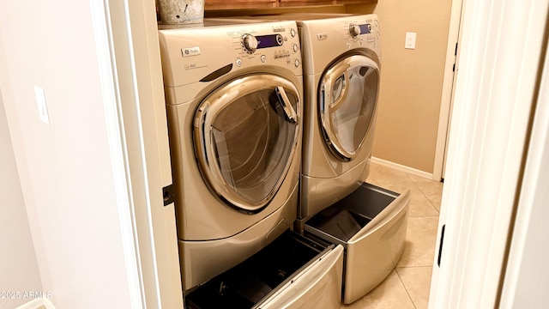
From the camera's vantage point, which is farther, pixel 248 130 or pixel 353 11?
pixel 353 11

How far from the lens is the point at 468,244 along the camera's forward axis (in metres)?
0.58

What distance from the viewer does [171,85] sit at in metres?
1.19

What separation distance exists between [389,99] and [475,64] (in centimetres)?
282

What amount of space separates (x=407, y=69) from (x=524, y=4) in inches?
108

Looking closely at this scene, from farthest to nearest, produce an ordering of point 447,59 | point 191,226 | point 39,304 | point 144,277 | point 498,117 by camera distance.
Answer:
point 447,59 → point 39,304 → point 191,226 → point 144,277 → point 498,117

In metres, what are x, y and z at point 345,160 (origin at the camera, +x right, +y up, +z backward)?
(0.35, -0.03, -2.01)

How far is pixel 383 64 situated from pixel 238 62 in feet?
7.04

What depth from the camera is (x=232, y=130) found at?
1.41 m

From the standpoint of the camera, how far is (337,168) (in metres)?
1.99

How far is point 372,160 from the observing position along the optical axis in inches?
139

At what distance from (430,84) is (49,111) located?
2.54m

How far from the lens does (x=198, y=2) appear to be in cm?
157

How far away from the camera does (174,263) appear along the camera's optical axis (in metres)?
1.21

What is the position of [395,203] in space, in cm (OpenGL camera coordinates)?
(60, -24, -203)

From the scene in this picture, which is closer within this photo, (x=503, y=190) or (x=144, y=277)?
(x=503, y=190)

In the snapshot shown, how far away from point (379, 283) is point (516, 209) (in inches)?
65.8

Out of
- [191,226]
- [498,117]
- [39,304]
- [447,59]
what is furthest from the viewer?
[447,59]

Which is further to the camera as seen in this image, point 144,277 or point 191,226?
point 191,226

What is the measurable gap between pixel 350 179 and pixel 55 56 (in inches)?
57.7

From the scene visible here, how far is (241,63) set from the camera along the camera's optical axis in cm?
136

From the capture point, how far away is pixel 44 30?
1129 millimetres

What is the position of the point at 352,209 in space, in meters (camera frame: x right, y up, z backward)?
(0.43, -0.30, -2.25)
